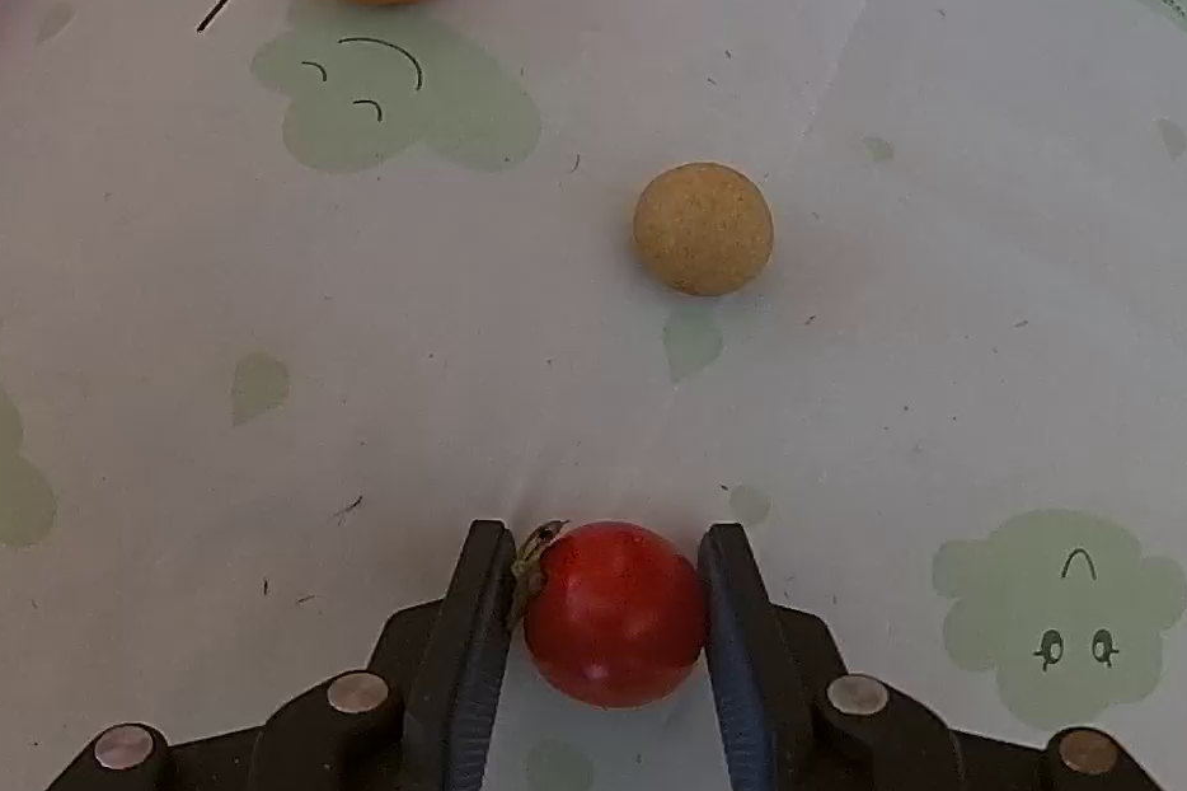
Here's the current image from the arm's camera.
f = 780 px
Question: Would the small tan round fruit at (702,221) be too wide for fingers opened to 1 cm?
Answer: Yes.

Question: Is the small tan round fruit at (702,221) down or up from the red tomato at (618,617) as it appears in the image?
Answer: up

